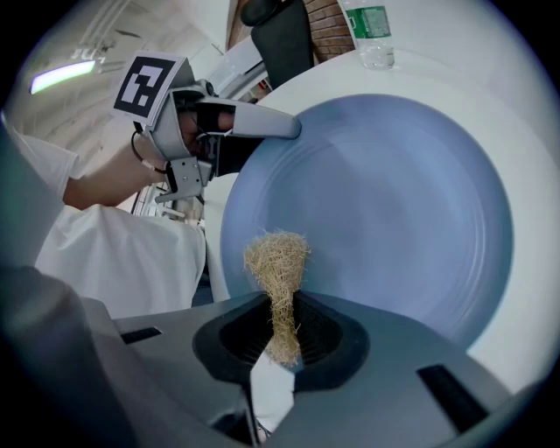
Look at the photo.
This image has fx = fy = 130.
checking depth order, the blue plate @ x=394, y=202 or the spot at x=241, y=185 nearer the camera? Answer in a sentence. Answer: Of the blue plate @ x=394, y=202 and the spot at x=241, y=185, the shallower in depth is the blue plate @ x=394, y=202.
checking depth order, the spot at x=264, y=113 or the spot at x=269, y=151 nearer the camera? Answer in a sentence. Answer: Of the spot at x=264, y=113 and the spot at x=269, y=151, the shallower in depth is the spot at x=264, y=113.
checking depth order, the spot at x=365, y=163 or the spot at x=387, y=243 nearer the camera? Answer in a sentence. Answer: Of the spot at x=365, y=163 and the spot at x=387, y=243, the shallower in depth is the spot at x=387, y=243.
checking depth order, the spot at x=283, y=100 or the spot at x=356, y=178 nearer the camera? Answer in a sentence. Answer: Of the spot at x=283, y=100 and the spot at x=356, y=178, the shallower in depth is the spot at x=356, y=178.
